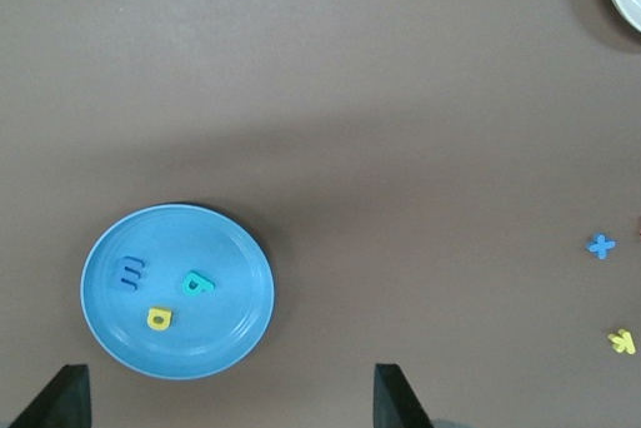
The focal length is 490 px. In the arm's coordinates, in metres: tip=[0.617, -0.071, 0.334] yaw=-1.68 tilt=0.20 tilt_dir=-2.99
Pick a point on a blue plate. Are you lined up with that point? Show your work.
Blue plate: pixel (178, 289)
Going straight down, the gripper lands at: (235, 158)
Offset right in the image ≈ -0.066 m
Offset up in the image ≈ -0.139 m
Image right, in the arm's axes = (cos(yaw), sin(yaw)) = (cos(-1.68), sin(-1.68)) = (-0.109, -0.994)
Image up, in the arm's axes = (-sin(yaw), cos(yaw)) = (0.994, -0.109)
Move = offset right × image right + offset up × image up = -0.066 × (-0.109, -0.994) + (-0.139) × (0.994, -0.109) = (-0.131, 0.081) m
New position = tip + move = (0.617, -0.071) + (-0.131, 0.081) = (0.486, 0.010) m
Distance to move = √((-0.131)² + 0.081²) = 0.154 m
Lined up (within 0.02 m)? 0.154 ≥ 0.02, so no
